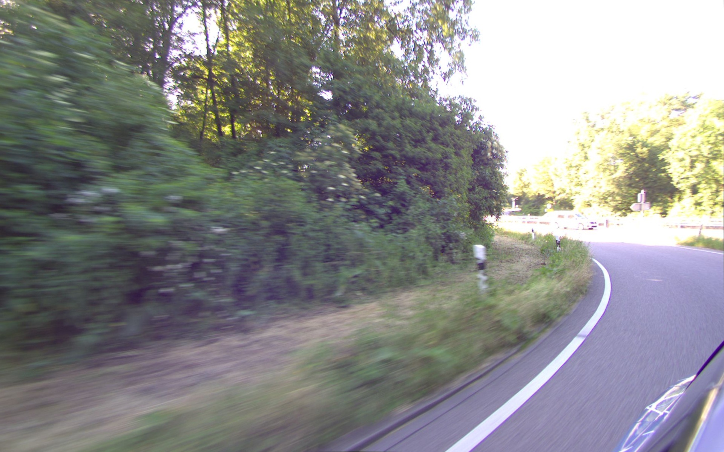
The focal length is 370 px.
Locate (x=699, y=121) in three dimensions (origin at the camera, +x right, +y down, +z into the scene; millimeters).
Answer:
(46227, -13019, 50505)

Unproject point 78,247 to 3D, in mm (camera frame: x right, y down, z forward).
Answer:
(-3360, 300, 4515)

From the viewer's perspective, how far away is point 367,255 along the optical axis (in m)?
8.60

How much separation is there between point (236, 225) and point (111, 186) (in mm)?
2831

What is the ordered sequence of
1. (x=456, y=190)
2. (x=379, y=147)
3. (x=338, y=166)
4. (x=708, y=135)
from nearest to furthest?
(x=338, y=166) < (x=379, y=147) < (x=456, y=190) < (x=708, y=135)

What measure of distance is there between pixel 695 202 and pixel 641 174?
14.3 meters

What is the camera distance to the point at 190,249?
5172mm

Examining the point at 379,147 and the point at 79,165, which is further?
the point at 379,147

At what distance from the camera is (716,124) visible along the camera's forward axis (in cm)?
5035

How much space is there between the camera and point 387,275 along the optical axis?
8853mm

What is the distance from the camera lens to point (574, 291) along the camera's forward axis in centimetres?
770

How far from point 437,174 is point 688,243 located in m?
15.8

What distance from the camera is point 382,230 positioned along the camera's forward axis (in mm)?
10957

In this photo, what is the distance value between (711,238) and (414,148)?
1677 centimetres

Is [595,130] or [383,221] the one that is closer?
[383,221]

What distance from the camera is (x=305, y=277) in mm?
7390

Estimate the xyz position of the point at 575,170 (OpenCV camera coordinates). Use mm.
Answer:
(42037, -9541, 71900)

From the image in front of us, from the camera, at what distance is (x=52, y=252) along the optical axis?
4.48m

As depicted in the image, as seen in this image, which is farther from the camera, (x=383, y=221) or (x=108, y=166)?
(x=383, y=221)

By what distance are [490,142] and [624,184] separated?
58411mm

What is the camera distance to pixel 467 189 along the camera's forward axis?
16.6 m

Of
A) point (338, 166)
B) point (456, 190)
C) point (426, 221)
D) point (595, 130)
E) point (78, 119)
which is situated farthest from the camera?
point (595, 130)

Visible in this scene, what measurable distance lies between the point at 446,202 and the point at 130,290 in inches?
349
